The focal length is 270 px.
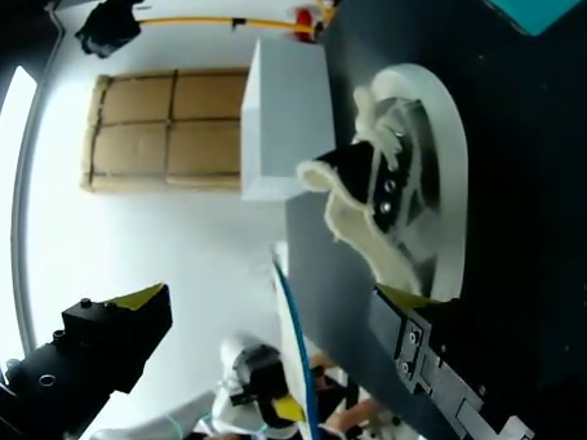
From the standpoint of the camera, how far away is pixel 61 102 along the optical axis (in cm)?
135.4

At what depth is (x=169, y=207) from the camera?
1.554 meters

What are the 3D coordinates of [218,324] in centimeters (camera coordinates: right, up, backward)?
(-45.8, -66.9, -159.6)

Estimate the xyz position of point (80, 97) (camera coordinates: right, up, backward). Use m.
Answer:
(-1.554, 0.868, -1.399)

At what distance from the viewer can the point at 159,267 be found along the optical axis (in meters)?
1.523

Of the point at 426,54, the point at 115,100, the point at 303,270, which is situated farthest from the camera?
the point at 115,100

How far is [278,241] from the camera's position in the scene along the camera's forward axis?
1.679m

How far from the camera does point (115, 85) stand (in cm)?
137.6

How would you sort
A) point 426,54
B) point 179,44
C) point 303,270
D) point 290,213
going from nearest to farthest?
point 426,54 → point 303,270 → point 290,213 → point 179,44

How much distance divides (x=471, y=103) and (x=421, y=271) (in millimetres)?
153

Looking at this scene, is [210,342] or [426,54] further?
[210,342]

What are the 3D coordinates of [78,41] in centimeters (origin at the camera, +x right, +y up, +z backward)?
(-179.6, 146.0, -137.6)

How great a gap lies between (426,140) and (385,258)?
12.0cm

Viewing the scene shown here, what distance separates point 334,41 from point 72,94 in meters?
2.043

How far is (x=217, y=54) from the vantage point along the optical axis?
5.426 feet

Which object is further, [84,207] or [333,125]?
[84,207]

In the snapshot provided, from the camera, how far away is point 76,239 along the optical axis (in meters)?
1.377

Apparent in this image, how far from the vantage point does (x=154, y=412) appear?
1403 millimetres

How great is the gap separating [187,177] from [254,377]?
52.73 inches

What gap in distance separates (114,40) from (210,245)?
1340 mm

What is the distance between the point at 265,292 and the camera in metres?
1.673

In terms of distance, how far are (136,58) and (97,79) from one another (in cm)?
35.0
